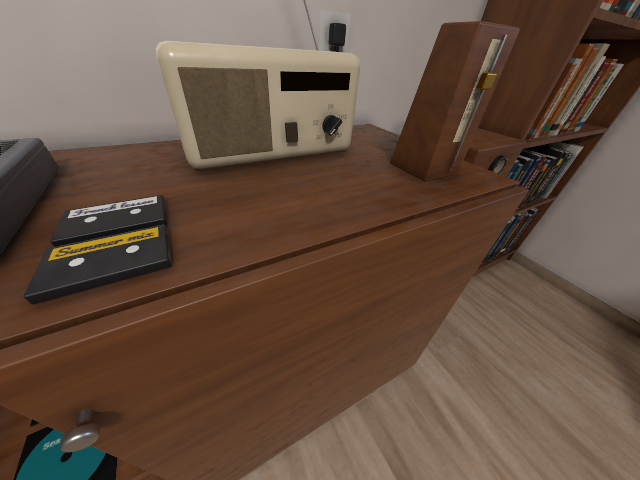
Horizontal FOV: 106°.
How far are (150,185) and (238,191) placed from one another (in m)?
0.132

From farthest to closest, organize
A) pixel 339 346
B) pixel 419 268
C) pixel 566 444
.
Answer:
pixel 566 444, pixel 339 346, pixel 419 268

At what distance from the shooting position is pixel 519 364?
3.176ft

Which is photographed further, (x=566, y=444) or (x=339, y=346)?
(x=566, y=444)

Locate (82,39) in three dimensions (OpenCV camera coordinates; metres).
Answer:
(-0.387, -0.327, 0.390)

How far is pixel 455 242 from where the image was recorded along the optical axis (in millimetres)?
406

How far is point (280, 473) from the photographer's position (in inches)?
26.93

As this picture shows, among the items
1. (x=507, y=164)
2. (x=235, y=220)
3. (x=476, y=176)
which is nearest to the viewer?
(x=235, y=220)

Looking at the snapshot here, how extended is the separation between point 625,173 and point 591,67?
624mm

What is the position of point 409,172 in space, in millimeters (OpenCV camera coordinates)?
(165, -125, 443)

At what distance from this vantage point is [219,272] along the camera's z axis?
0.755 feet

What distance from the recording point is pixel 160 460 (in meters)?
0.344

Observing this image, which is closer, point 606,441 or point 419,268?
point 419,268

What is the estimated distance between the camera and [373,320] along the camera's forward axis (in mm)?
429

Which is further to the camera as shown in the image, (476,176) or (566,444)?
(566,444)

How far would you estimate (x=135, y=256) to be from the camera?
225 millimetres

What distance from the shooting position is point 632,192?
100.7 centimetres

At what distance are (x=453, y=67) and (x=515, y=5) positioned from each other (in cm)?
61.5

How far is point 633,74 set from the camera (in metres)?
0.908

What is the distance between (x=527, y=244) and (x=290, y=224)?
165.5 centimetres

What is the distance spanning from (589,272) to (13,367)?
1858 mm

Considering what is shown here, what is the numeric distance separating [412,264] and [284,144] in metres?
0.303

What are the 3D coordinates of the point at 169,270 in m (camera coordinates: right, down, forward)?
(-0.144, 0.029, 0.229)
